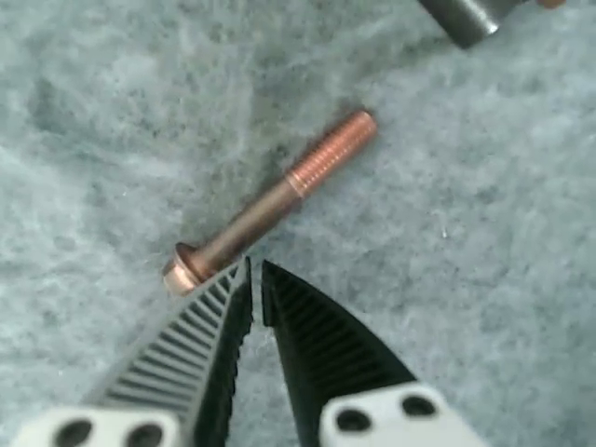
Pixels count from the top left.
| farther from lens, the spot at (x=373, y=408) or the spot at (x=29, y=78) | spot at (x=29, y=78) |
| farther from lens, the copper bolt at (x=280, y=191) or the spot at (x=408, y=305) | spot at (x=408, y=305) |
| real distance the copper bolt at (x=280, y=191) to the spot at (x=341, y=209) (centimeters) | 2.2 |
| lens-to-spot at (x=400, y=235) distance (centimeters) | 13.9 |
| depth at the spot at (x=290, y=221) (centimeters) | 13.7 |
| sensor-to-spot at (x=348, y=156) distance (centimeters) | 12.5 |
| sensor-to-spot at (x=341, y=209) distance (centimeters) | 13.6 |
